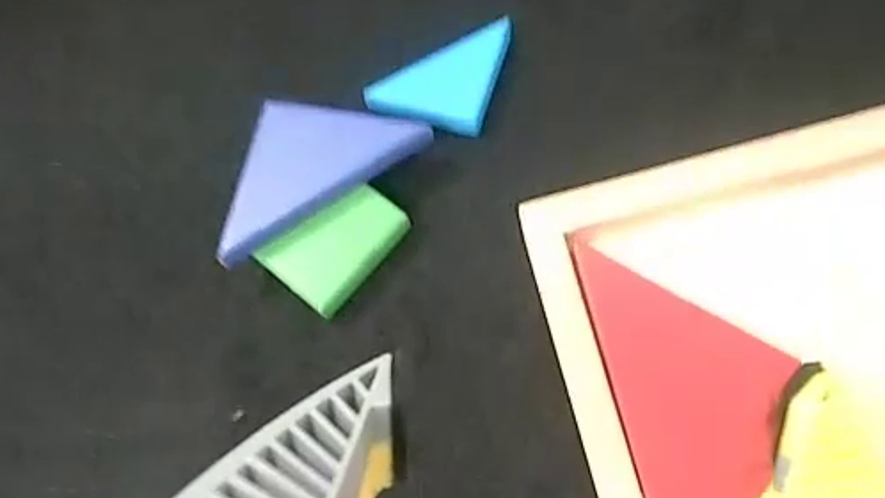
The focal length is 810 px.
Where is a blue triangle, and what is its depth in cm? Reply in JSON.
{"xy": [450, 75], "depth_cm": 22.3}
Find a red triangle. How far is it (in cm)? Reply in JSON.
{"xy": [681, 406], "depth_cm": 19.2}
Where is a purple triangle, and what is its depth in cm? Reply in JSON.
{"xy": [310, 160], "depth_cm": 21.2}
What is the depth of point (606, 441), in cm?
19.3
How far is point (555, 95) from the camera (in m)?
0.227
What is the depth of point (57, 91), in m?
0.249
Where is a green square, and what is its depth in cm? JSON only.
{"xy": [334, 246], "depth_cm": 21.2}
